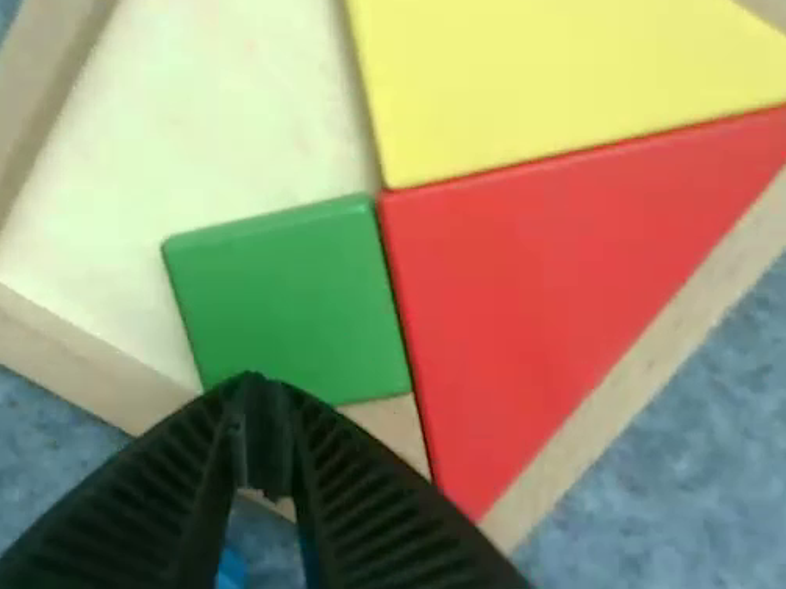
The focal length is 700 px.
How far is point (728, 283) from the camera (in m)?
0.112
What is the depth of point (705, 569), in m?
0.136
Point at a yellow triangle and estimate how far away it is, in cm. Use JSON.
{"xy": [527, 24], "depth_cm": 10.3}
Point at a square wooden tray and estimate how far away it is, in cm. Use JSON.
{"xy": [5, 147], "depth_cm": 11.5}
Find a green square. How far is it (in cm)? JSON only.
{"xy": [289, 299], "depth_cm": 11.6}
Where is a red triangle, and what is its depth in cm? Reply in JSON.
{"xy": [560, 280], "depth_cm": 11.2}
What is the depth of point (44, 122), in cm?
11.5
